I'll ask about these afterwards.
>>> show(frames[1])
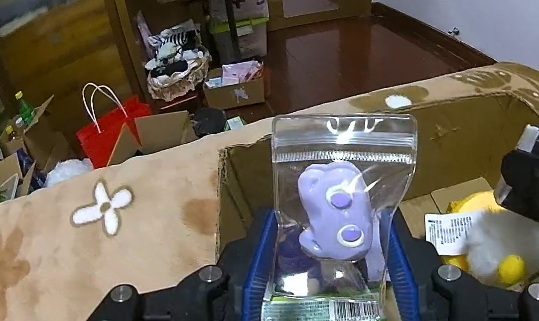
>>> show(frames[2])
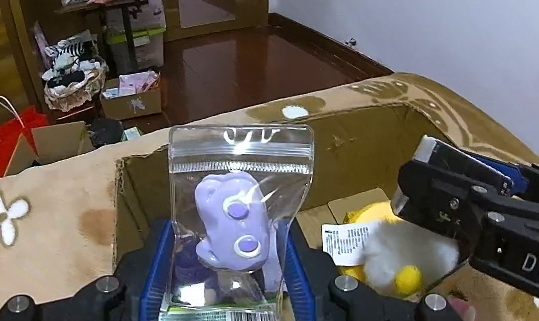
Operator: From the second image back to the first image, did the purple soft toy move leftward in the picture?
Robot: No
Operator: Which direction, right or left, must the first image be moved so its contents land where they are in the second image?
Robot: Left
